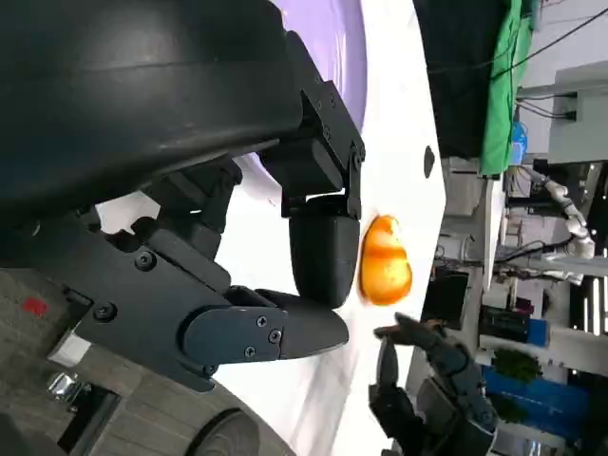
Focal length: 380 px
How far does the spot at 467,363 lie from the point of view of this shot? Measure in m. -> 0.290 metres.
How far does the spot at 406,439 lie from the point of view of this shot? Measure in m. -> 0.310 metres.
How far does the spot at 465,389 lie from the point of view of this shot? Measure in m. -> 0.280 metres.
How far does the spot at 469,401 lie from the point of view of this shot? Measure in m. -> 0.276 metres.
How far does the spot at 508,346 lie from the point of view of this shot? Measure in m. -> 4.607 metres.
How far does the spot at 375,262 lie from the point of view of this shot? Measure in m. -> 0.426 metres.
